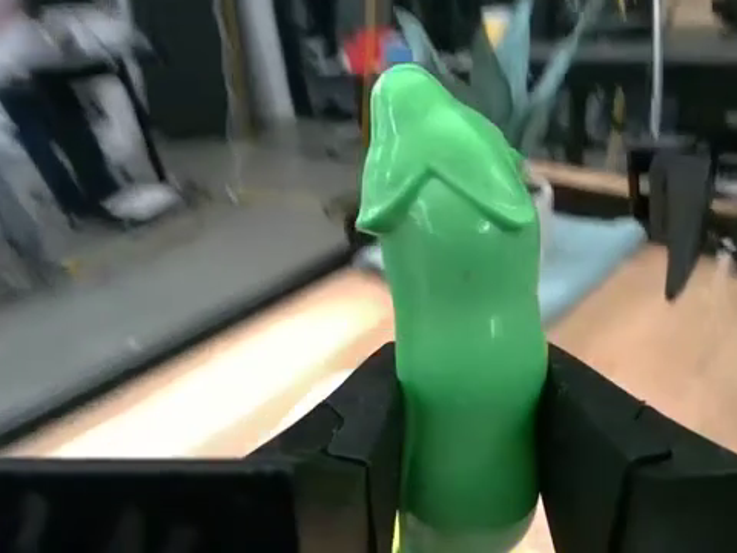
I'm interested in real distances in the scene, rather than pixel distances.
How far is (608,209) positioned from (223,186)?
3592mm

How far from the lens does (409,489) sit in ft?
0.28

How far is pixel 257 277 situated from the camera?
2.42m

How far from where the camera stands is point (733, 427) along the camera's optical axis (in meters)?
0.29

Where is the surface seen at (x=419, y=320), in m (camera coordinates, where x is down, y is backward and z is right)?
(0.007, -0.083, 0.009)

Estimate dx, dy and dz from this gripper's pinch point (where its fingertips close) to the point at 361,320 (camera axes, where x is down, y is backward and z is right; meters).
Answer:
(0.020, -0.351, -0.025)

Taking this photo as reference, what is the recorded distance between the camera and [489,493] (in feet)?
0.27

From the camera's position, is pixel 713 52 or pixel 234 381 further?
pixel 713 52

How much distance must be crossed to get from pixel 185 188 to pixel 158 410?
374.3cm

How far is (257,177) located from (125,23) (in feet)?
4.13

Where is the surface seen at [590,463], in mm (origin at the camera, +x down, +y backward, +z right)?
(25, -63, 30)

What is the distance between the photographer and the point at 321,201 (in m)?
3.23

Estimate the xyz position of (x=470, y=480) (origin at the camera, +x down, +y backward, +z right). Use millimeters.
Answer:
(34, -81, 17)

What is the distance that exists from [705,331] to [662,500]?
1.356 feet

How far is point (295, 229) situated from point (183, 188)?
1.41 m

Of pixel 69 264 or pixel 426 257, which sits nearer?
pixel 426 257

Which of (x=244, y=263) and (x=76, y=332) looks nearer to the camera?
(x=76, y=332)

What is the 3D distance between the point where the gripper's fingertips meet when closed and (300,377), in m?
0.31

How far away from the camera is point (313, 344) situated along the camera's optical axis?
0.43 m

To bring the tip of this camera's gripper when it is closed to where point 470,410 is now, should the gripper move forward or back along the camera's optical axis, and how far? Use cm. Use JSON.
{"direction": "back", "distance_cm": 2.8}

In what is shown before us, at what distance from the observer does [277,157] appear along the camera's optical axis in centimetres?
431.7

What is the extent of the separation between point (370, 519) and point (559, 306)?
39.2 cm

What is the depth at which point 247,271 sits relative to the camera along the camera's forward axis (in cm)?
250.8

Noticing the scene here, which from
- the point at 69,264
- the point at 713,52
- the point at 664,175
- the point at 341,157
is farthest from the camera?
the point at 341,157

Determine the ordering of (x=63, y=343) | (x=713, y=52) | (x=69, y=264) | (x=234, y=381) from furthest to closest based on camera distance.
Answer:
1. (x=69, y=264)
2. (x=63, y=343)
3. (x=713, y=52)
4. (x=234, y=381)

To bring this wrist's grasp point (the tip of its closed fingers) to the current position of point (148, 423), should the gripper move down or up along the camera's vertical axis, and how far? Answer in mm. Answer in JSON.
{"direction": "down", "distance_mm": 88}

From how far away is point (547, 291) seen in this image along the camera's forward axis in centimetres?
44.5
